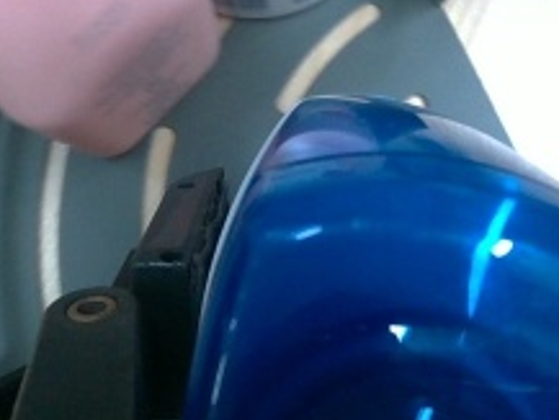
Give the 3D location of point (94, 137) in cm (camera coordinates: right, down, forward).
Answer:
(-5.9, -2.3, 17.6)

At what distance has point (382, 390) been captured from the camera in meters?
0.063

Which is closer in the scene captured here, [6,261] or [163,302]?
[163,302]

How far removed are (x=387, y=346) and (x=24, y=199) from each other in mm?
192

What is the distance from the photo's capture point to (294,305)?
6.4 cm

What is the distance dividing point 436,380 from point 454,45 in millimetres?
184

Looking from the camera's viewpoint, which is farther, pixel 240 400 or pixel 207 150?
pixel 207 150

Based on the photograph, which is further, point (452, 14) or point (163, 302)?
point (452, 14)

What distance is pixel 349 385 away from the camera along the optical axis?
63 mm

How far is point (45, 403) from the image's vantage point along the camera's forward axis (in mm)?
61

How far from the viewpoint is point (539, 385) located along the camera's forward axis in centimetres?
6.1

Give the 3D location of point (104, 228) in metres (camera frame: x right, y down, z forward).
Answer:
(-0.068, 0.007, 0.217)

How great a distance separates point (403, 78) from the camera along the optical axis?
0.218 m

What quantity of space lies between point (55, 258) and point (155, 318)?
0.483 feet

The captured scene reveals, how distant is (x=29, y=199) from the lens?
8.56 inches

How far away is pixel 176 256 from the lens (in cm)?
9.0

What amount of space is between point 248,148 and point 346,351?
0.528 feet

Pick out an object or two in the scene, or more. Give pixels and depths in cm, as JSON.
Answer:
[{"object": "blue-capped bottle", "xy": [428, 315], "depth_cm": 6.2}]
